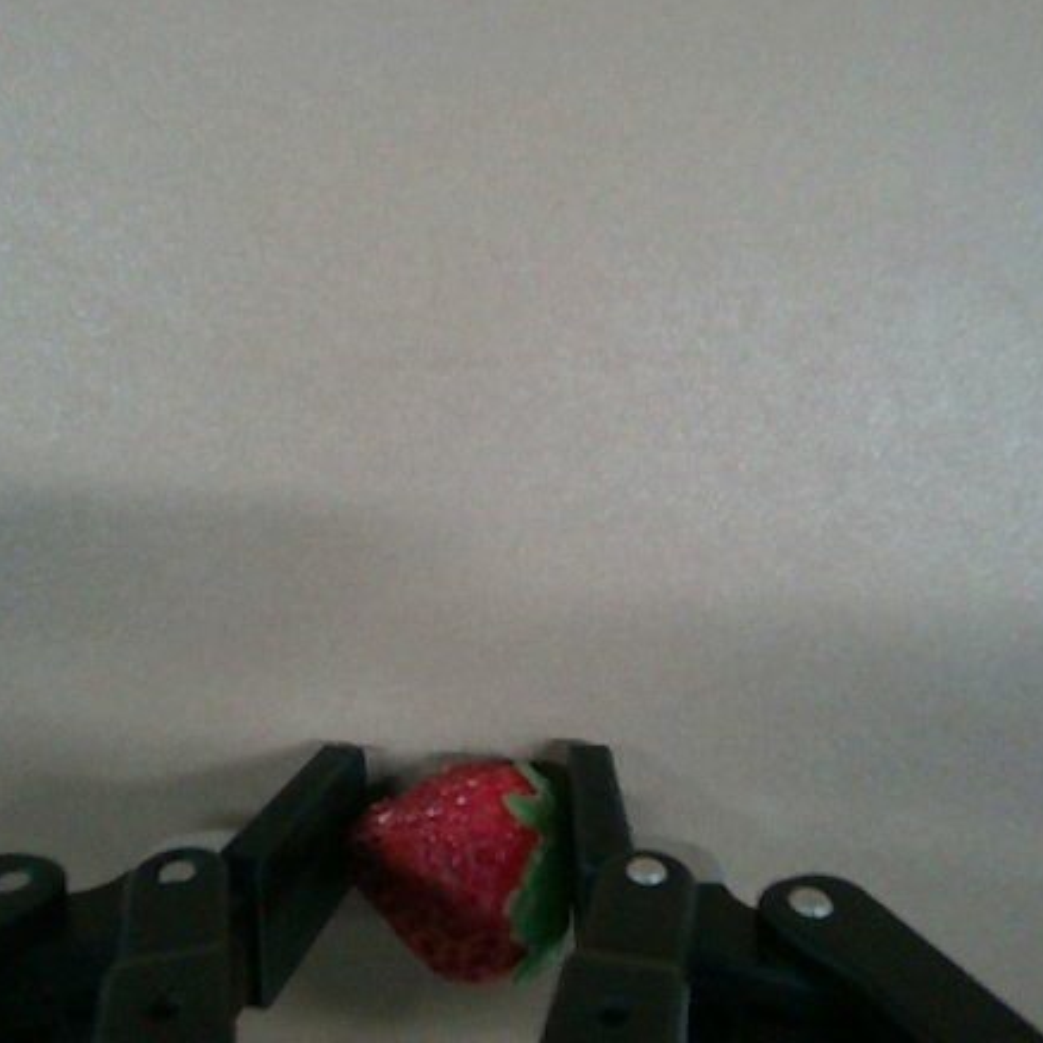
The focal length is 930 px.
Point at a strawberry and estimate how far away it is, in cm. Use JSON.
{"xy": [458, 858], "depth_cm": 13.3}
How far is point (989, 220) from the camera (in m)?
0.164
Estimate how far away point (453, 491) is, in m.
0.155
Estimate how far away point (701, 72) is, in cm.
15.9
